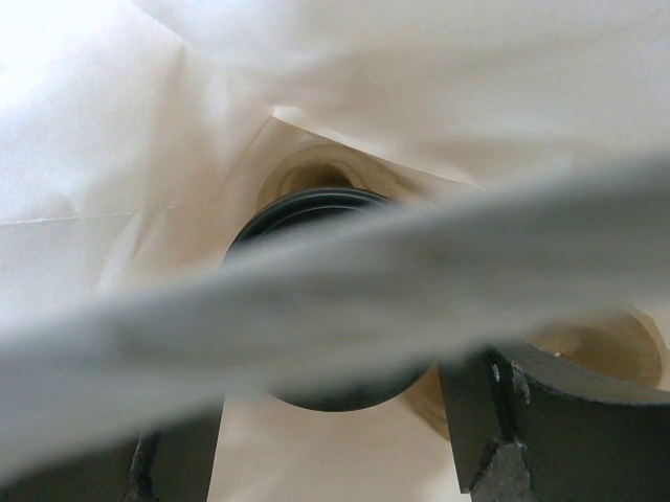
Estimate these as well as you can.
[request] How much deeper does pixel [603, 227] sit in the image than pixel [192, 425]? Answer in metres.
[reply] By about 0.060 m.
[request] How much deeper does pixel [445, 445] sit in the image than pixel [527, 443]? Answer in metres.
[reply] By about 0.175 m.
[request] How far is pixel [585, 392] from me, looking through this camera? Answer in metres.
[reply] Roughly 0.067 m.
